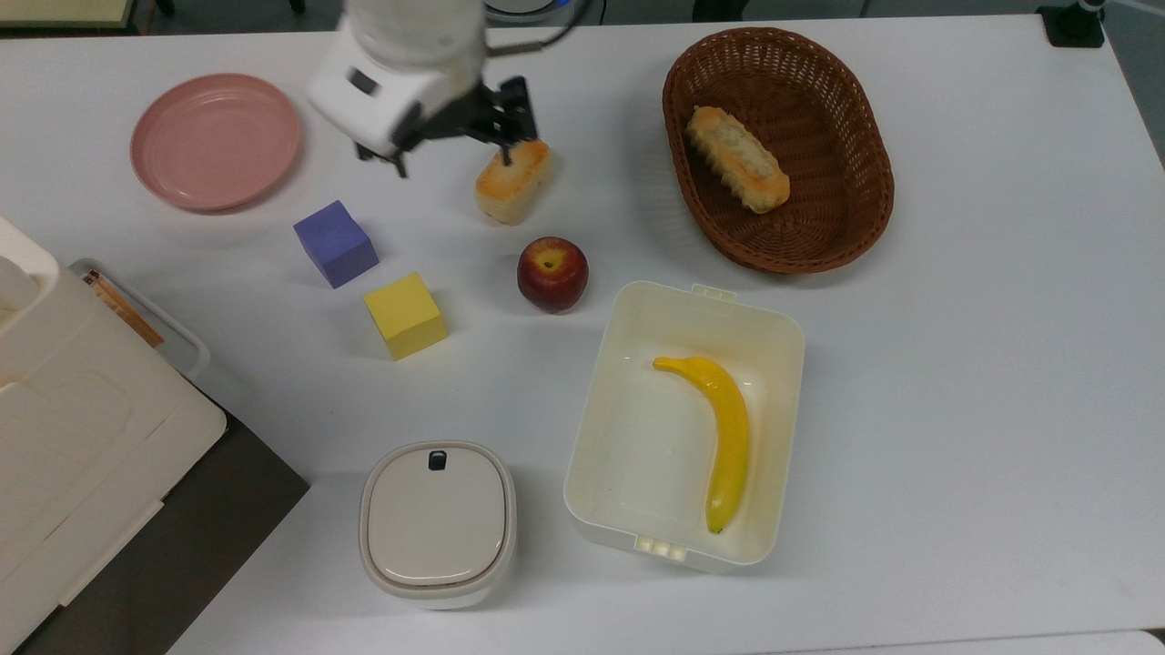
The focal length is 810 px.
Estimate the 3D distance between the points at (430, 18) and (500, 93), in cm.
16.1
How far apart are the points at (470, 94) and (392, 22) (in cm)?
11.2
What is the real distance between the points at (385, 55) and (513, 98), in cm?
14.6
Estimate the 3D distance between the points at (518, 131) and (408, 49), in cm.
19.0
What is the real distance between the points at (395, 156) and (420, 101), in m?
0.157
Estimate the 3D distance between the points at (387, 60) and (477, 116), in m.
0.136
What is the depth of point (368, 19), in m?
0.486
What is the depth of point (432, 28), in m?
0.492
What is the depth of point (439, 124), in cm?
59.9
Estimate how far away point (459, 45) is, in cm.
51.5
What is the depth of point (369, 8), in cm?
46.7
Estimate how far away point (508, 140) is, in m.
0.686
